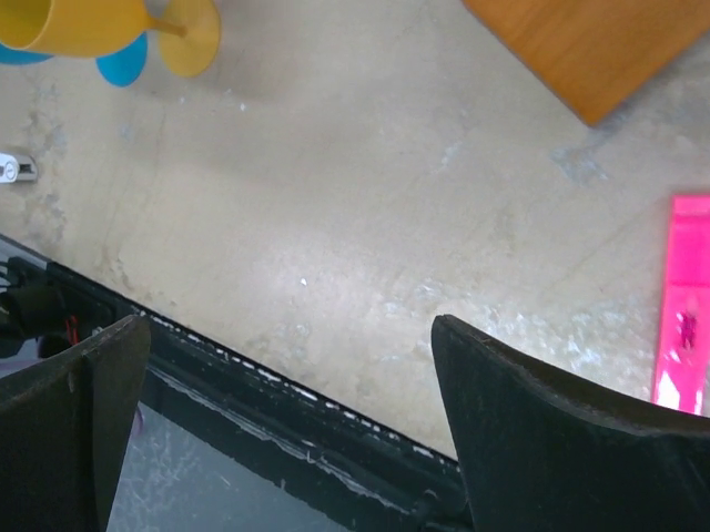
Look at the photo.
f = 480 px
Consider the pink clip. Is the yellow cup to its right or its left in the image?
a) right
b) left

b

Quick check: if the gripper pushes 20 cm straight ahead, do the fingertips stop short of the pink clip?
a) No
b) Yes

a

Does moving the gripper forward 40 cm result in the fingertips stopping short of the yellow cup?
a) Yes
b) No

b

